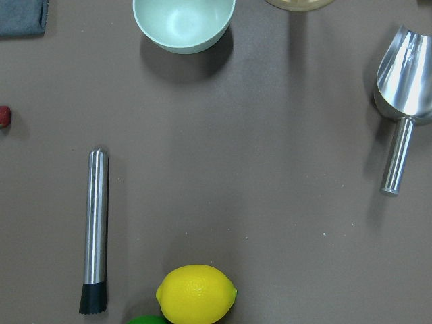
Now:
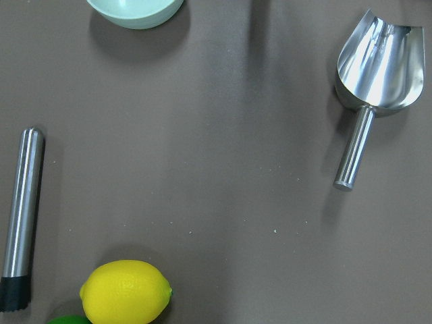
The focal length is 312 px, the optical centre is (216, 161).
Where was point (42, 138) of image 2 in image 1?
[107, 157]
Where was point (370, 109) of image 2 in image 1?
[409, 120]
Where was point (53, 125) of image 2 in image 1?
[115, 145]
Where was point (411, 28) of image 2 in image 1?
out of view
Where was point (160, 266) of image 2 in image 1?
[221, 268]
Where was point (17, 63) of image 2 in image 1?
[77, 89]
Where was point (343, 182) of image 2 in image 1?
[389, 189]
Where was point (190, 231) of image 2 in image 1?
[246, 237]
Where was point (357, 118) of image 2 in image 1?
[398, 128]
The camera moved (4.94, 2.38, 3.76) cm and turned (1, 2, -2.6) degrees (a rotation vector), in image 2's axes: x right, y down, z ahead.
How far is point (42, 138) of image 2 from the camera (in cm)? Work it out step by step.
In image 1: (107, 157)
Lens distortion: small
Corrected for the turn = (107, 157) rotated by (-1, -2, 2.6) degrees = (95, 157)
Disparity in x = 95 - 42 = 53 px
Pixels from centre = 95 - 216 = -121 px
Depth = (focal length · move right - pixels from centre · move ahead) / disparity = (312 · 4.94 - (-121) · 3.76) / 53 = (1541.28 - (-454.96)) / 53 = 1996.24 / 53 = 37.7 cm
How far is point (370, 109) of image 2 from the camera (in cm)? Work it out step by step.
In image 1: (409, 120)
Lens distortion: small
Corrected for the turn = (409, 120) rotated by (-1, -2, 2.6) degrees = (395, 135)
Disparity in y = 135 - 109 = 26 px
Pixels from centre = 135 - 161 = -26 px
Depth = (focal length · move down - pixels from centre · move ahead) / disparity = (312 · 2.38 - (-26) · 3.76) / 26 = (742.56 - (-97.76)) / 26 = 840.32 / 26 = 32.3 cm
